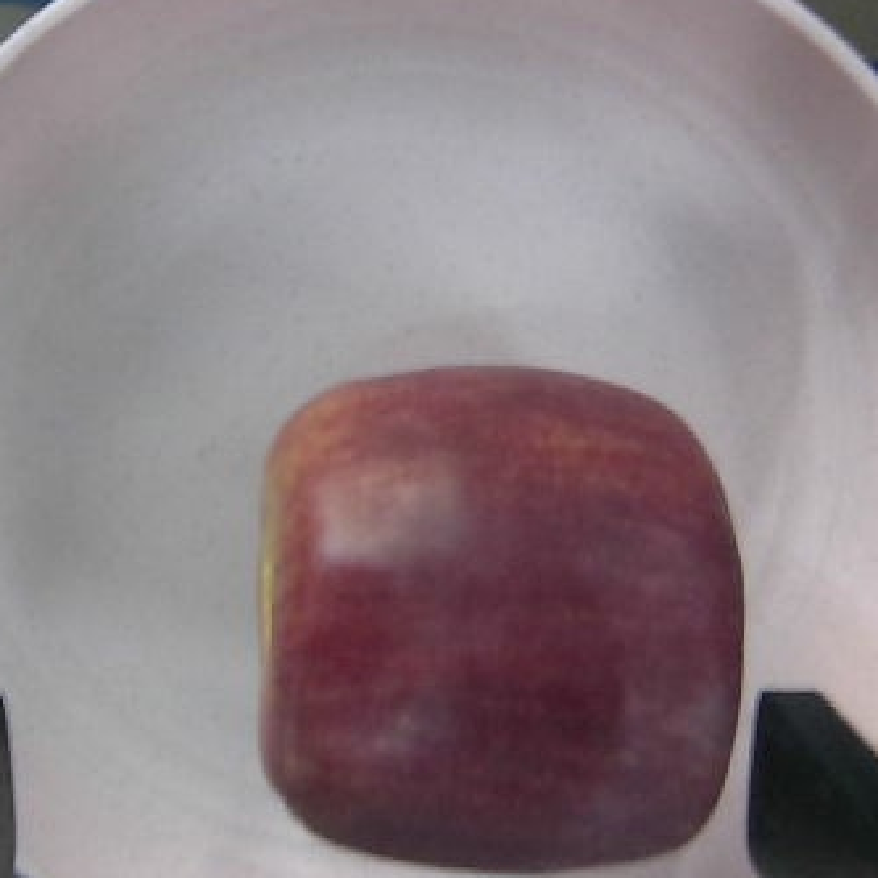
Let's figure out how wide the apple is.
About 6.3 cm
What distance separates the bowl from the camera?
About 20.5 cm
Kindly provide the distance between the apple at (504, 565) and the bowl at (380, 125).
About 8.4 cm
